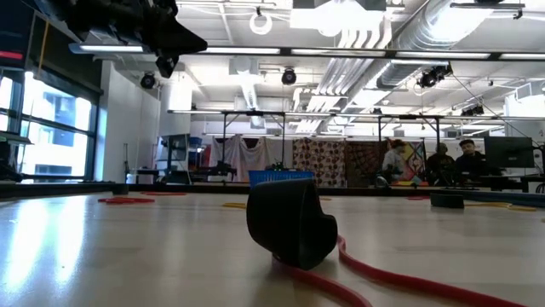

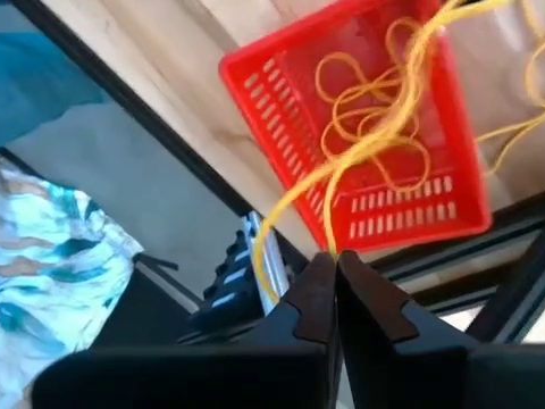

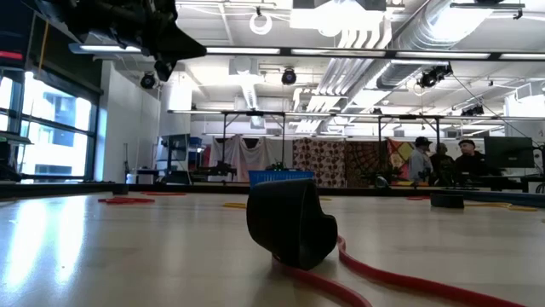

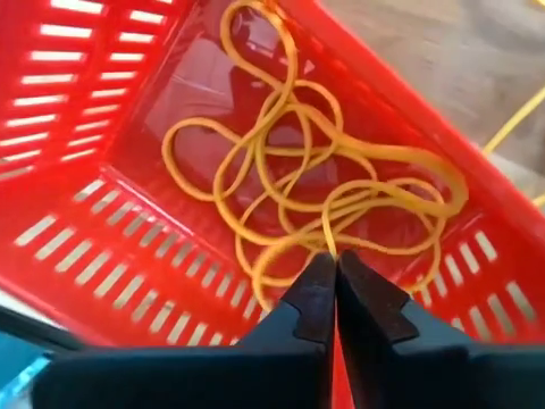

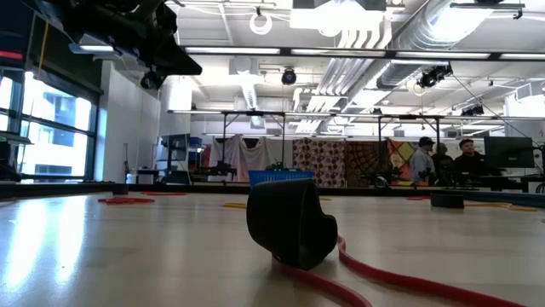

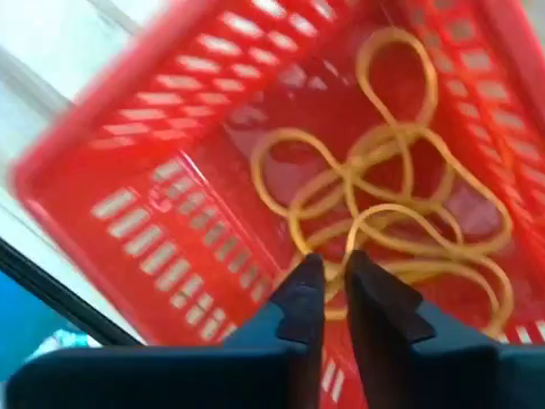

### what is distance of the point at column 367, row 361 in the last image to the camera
7.9 centimetres

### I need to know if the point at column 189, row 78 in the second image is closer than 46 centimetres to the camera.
Yes

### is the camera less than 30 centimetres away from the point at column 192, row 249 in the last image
Yes

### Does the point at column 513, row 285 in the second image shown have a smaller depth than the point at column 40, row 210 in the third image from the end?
No

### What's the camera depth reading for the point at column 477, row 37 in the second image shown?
20.2 centimetres

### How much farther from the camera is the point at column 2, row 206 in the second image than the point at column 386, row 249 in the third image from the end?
150.1 centimetres

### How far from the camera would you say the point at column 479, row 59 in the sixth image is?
6.9 centimetres

